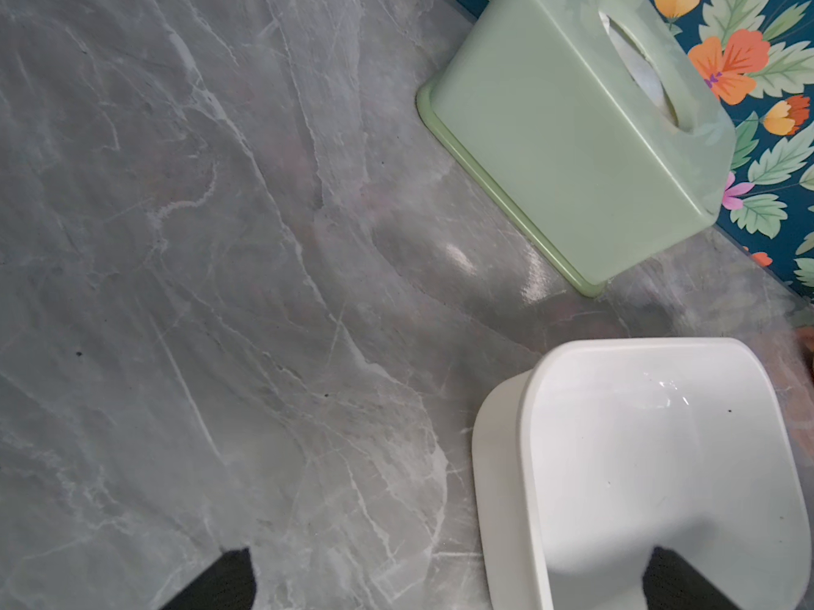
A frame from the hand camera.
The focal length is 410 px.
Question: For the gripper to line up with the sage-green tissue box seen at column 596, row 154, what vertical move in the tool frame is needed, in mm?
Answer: Up: 70 mm

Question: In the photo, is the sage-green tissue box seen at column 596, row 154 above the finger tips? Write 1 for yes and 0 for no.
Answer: 1

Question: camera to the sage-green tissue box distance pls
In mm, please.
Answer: 240 mm

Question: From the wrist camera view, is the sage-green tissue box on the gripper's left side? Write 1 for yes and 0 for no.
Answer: 0

